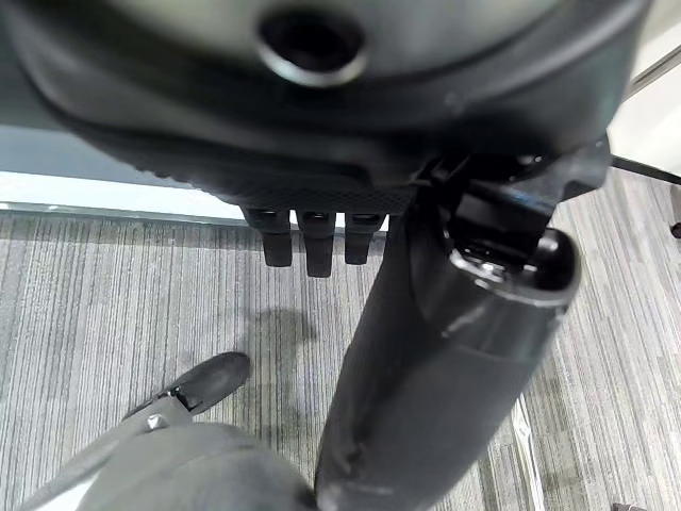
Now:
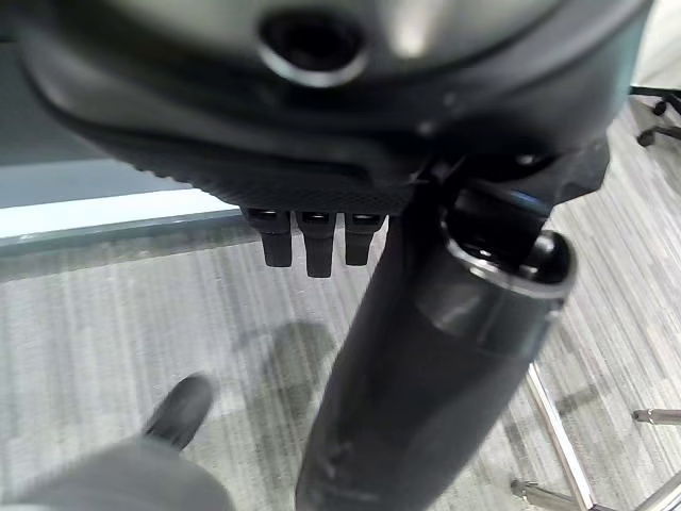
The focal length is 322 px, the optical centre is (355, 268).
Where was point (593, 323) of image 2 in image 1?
[593, 398]
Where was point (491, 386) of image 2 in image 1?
on the gripper
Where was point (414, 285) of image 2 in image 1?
on the gripper
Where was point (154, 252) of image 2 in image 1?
[181, 241]
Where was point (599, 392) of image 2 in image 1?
[586, 470]
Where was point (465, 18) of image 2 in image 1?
on the gripper
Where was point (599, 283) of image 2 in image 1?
[607, 359]
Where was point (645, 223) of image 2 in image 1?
[663, 306]
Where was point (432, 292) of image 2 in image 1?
on the gripper
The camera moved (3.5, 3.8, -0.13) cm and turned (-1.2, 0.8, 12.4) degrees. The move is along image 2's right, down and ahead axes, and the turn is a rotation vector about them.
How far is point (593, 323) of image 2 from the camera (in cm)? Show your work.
Match in image 1: (593, 398)
Lens distortion: small
Corrected for the turn = (593, 398) rotated by (1.2, -0.8, -12.4) degrees = (606, 336)
Parallax in x = 606 - 593 = 13 px
Pixels from centre = 606 - 355 = 251 px
Depth = (focal length * move right - pixels from centre * move ahead) / parallax = (322 * 3.5 - 251 * (-0.13)) / 13 = (1127 - (-32.63)) / 13 = 1159.63 / 13 = 89.2 cm
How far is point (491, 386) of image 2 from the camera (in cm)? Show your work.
Match in image 1: it moves with the camera, so can't triangulate
Depth by eye: about 6.6 cm
